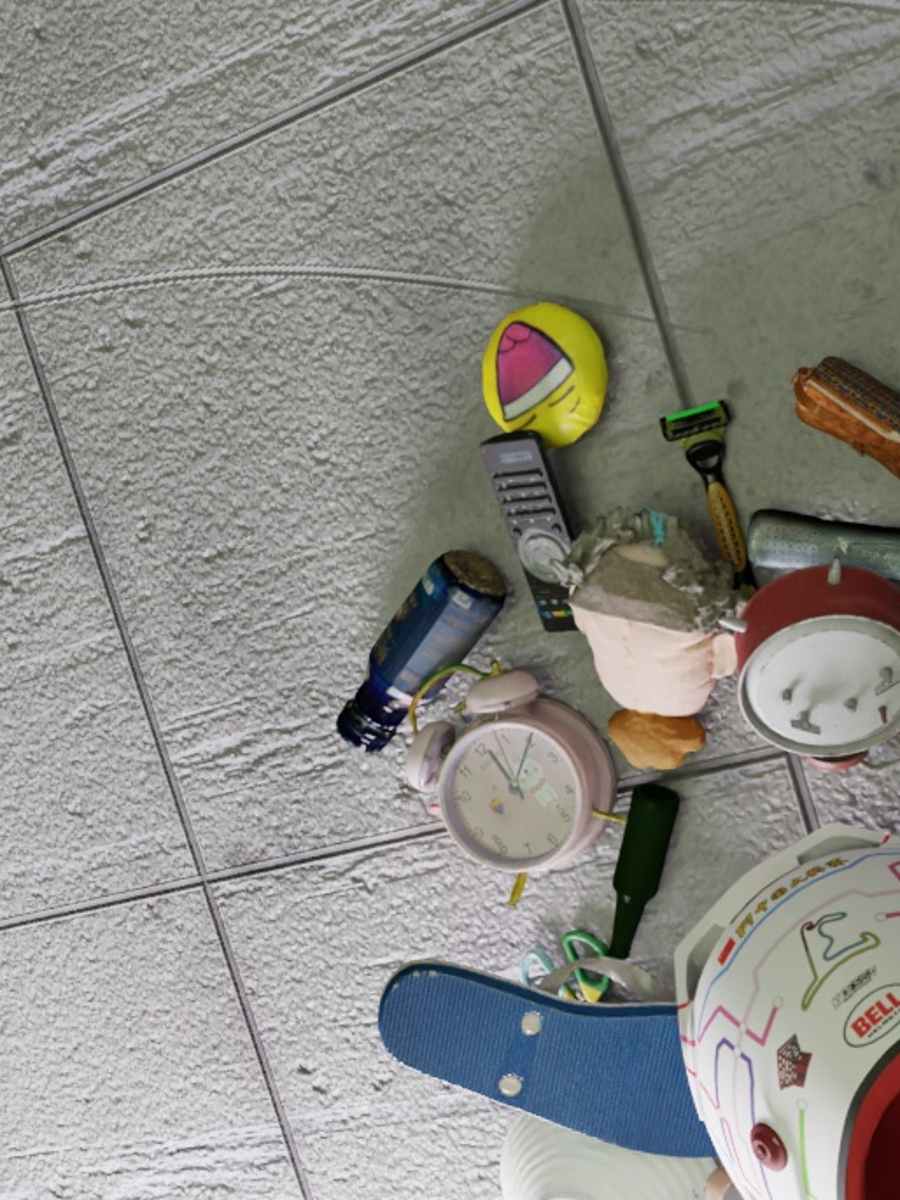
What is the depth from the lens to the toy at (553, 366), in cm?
103.2
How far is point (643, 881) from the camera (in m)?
1.062
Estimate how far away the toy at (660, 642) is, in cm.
101.3
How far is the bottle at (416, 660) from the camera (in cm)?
110.0
